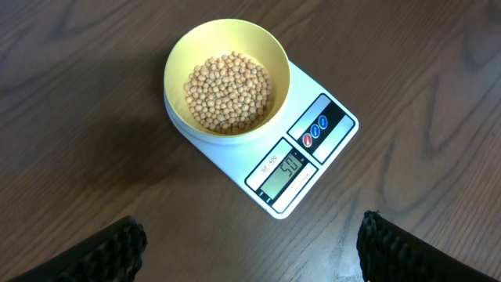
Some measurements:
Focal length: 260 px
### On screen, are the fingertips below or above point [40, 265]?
Above

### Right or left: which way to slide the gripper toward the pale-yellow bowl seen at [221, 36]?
Left

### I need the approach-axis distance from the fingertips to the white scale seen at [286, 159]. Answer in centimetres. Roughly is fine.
Approx. 18cm

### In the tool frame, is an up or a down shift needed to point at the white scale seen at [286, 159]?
Down

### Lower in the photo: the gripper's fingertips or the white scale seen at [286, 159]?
The gripper's fingertips

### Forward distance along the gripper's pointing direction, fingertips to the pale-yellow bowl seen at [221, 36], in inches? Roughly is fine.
Approx. 9in

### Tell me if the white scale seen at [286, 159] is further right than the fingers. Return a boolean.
True

